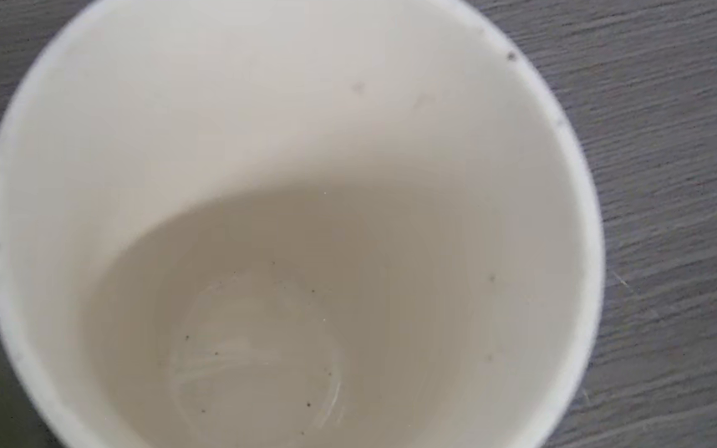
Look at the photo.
| distance from camera to the surface at (584, 85) (inches) | 10.4 |
| farther target (the surface at (14, 297), the surface at (650, 229)) | surface at (650, 229) |
| lens-to-surface at (580, 78) distance (inches) | 10.4 |
| est. distance the surface at (650, 229) to the surface at (14, 297) (inches) | 9.3 |
| the surface at (541, 219) range from camera (inches) | 3.4 |
| far object the surface at (466, 74) vs the surface at (672, 155) | surface at (672, 155) |
| distance from the surface at (584, 85) to the surface at (672, 155) (inches) | 1.7 |
